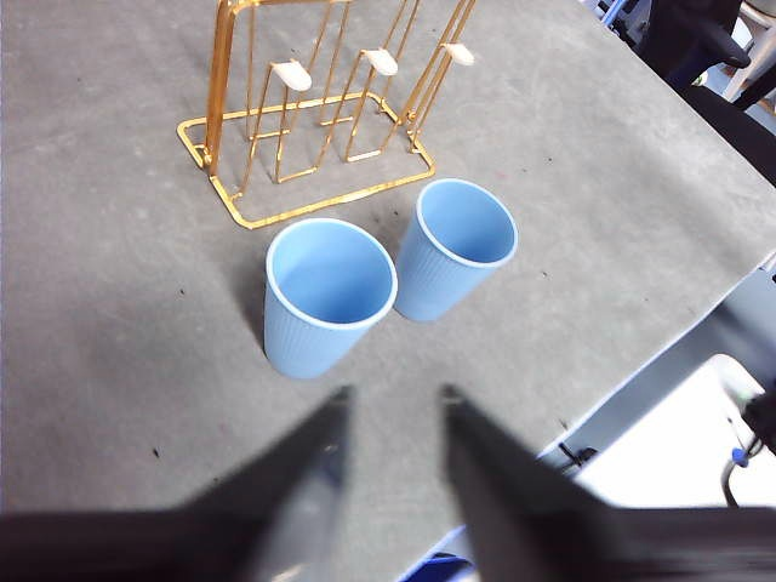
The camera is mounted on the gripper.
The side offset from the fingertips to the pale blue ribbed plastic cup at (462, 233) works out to 5cm to the right.
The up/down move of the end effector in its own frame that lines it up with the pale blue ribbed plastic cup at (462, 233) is 4cm down.
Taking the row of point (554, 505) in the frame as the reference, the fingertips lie above it.
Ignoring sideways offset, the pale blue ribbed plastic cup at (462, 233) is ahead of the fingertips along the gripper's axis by 33cm.
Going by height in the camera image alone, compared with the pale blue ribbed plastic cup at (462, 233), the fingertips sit lower.
